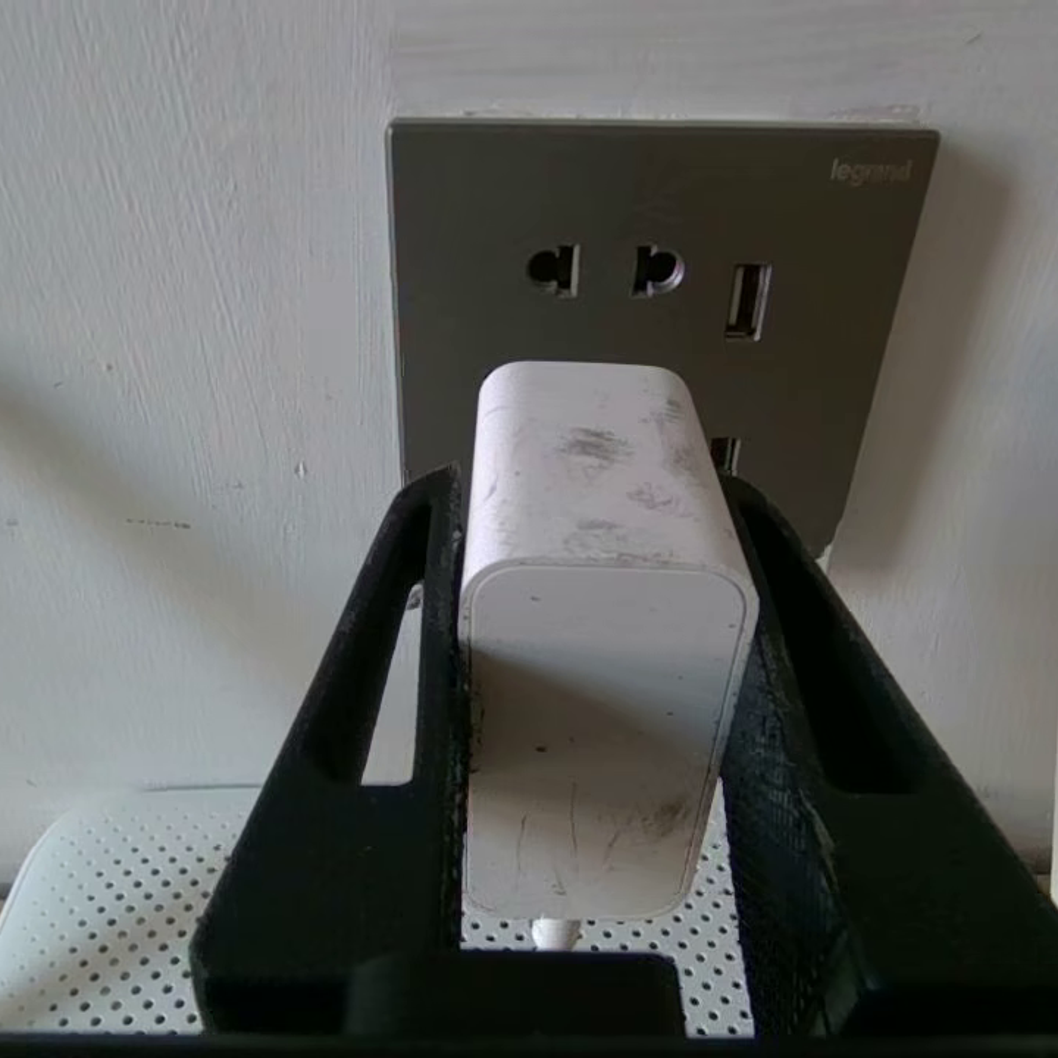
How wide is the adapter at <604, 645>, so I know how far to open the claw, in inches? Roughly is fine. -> 1 in
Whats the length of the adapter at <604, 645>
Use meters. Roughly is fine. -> 0.07 m
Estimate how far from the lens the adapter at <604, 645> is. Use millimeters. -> 97 mm
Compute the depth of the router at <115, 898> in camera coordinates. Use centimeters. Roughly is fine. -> 20 cm
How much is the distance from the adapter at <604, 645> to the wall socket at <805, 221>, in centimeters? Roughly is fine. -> 10 cm
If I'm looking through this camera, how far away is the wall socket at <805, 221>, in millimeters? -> 159 mm
